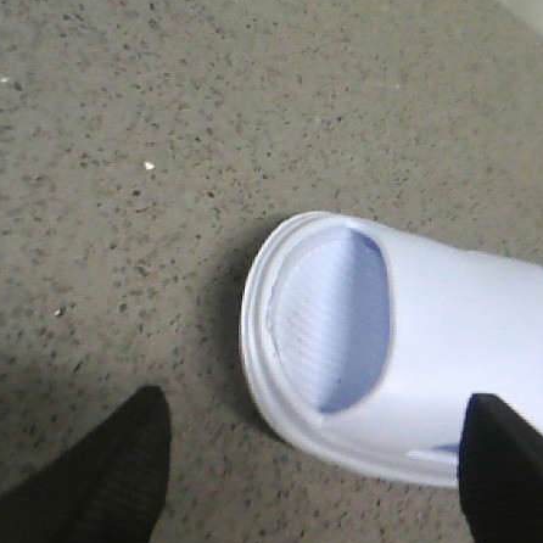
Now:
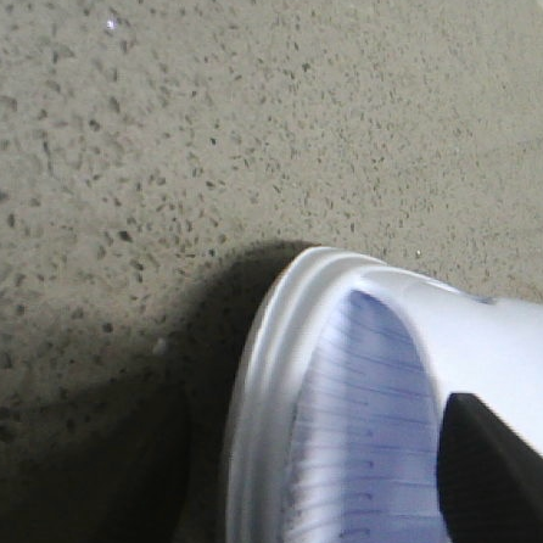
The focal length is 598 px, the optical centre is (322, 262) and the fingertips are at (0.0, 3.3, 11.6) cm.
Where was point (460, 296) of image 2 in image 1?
[437, 243]
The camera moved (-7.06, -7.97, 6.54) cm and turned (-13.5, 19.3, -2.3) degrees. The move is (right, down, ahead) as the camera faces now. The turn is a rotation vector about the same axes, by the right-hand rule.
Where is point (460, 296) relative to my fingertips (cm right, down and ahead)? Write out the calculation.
Match in image 1: (437, 243)
Lens distortion: small
Corrected for the turn = (437, 243) rotated by (13.5, -19.3, 2.3) degrees = (237, 98)
Shift in x = 237 − 460 = -223 px
Pixels from centre = 237 − 322 = -85 px
Depth = (focal length × move right − pixels from centre × move ahead) / shift = (598 × (-7.06) − (-85) × 6.54) / (-223) = (-4221.88 − (-555.9)) / (-223) = -3665.98 / (-223) = 16.4 cm
Right of the camera = (x − centre x) × depth / focal length = (460 − 322) × 16.4 / 598 = 3.8 cm
Down from the camera = (y − centre y) × depth / focal length = (296 − 262) × 16.4 / 598 = 0.9 cm
From the fingertips = (right, down, depth) − fingertips = (3.8, 0.9, 16.4) − (0.0, 3.3, 11.6) = (3.8, -2.4, 4.8) cm
Would the fingertips close on that exact spot? no
